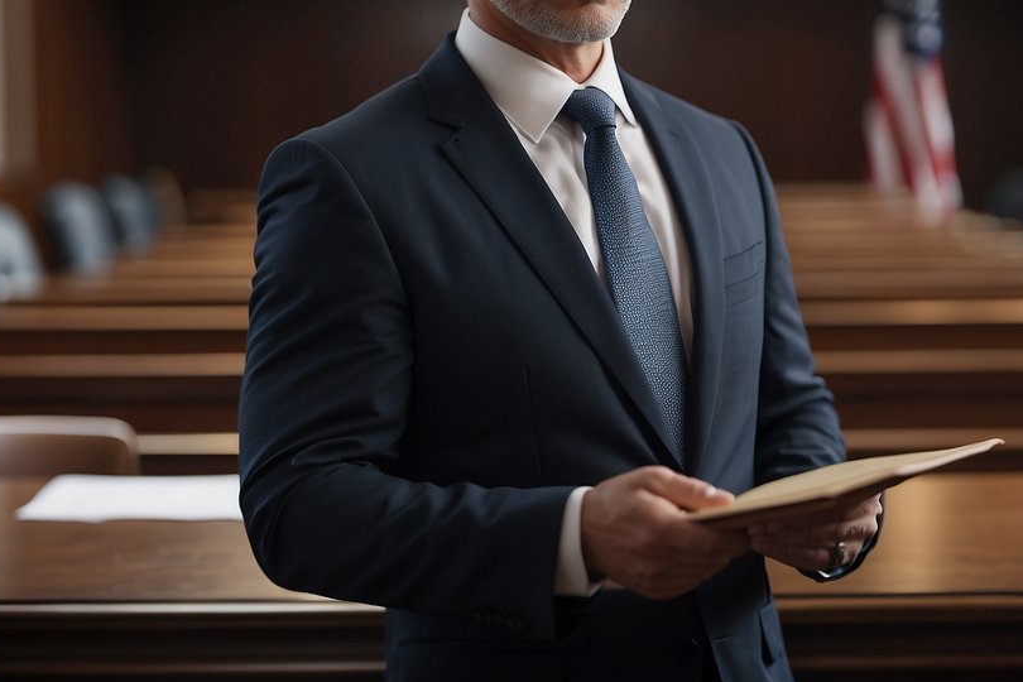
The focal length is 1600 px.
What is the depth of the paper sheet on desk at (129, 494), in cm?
232.8
